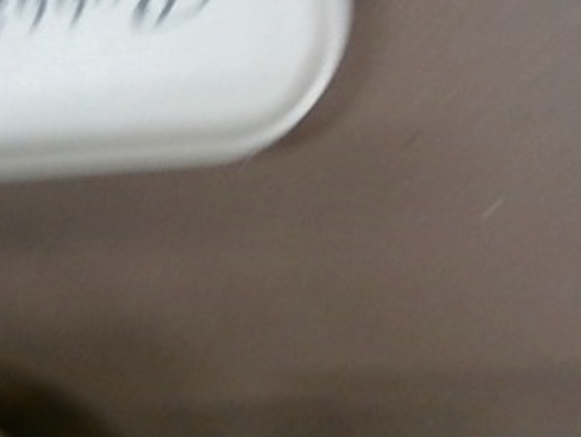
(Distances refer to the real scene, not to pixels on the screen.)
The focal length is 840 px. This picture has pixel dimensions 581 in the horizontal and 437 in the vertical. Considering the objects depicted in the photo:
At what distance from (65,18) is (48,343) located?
9.0 cm

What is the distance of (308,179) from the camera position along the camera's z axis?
0.709 ft

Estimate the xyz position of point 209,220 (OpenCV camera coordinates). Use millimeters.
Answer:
(-22, 1, 221)

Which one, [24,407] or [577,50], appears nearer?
[577,50]

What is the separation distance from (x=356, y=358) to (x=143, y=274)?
62mm

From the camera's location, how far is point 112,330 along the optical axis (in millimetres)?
230

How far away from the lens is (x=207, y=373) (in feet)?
0.75

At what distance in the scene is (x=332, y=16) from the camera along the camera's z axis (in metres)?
0.20

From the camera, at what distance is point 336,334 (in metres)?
0.22

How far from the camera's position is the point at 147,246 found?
0.23 meters

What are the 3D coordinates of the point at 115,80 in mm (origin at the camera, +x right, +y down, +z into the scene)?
(-46, -36, 216)

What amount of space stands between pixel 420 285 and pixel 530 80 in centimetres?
5.8

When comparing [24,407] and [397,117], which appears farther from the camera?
[24,407]

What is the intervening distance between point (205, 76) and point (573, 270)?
104mm

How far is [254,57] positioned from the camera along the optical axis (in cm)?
21.0

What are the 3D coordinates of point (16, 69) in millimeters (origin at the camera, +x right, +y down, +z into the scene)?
(-74, -40, 220)

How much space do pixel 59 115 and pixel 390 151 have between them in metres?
0.09

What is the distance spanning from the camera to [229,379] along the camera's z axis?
227 mm

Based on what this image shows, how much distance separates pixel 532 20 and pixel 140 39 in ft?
0.32

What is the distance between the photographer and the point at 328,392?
0.22m
